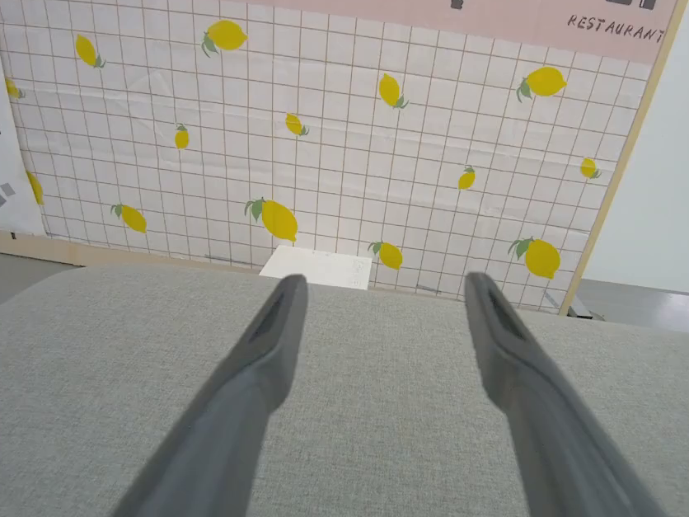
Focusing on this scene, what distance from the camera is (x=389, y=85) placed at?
752 millimetres

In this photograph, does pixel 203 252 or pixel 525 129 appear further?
pixel 203 252

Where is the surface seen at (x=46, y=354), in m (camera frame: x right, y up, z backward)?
(-0.217, -0.070, -0.300)

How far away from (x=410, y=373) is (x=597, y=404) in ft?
0.447

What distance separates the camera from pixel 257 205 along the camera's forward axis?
0.901 m

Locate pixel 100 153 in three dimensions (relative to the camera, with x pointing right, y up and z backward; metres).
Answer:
(-0.524, 0.226, -0.889)

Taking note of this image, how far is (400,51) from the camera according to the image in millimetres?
724

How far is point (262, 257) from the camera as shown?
0.963 meters

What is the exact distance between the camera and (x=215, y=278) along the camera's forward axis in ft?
1.348

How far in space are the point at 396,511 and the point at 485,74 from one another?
28.99 inches

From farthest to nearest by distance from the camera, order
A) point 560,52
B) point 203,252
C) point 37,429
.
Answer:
point 203,252
point 560,52
point 37,429

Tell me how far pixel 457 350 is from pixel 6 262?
1207mm

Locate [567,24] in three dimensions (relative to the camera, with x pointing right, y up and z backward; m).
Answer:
(0.387, 0.408, -0.669)

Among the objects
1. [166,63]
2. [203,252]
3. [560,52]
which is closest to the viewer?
[560,52]

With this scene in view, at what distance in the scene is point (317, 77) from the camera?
2.495 feet

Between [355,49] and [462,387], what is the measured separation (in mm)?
653

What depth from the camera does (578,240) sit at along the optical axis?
83.3cm

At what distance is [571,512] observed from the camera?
5.9cm

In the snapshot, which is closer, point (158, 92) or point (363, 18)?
point (363, 18)

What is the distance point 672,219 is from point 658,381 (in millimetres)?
903

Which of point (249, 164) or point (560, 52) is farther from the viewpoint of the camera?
point (249, 164)

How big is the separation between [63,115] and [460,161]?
82.3 centimetres

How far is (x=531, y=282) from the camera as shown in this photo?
35.04 inches
